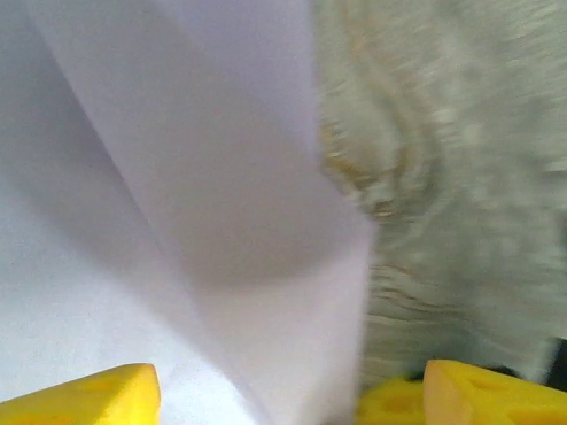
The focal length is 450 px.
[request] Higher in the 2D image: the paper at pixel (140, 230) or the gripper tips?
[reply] The paper at pixel (140, 230) is higher in the 2D image.
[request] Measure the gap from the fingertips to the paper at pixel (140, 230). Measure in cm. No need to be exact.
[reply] 5 cm in a straight line.
